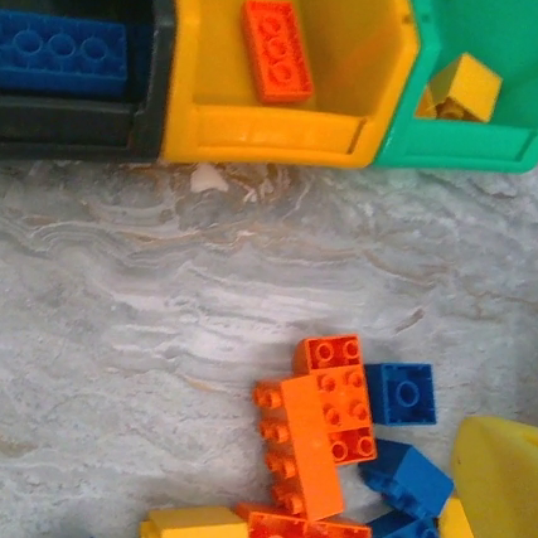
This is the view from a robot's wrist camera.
### the yellow bin near (x=280, y=132) relative to the jaws, all three axes please
Tell me briefly.
That's 0.039 meters right, 0.021 meters up and 0.186 meters forward.

### Does the black bin near (x=17, y=121) appear on the left or right relative to the tool tip? Tell me briefly.
Should be left.

### How far across, left or right, is the green bin near (x=456, y=145) from the jaws? Tell me briefly.
Just about 0.148 meters right.

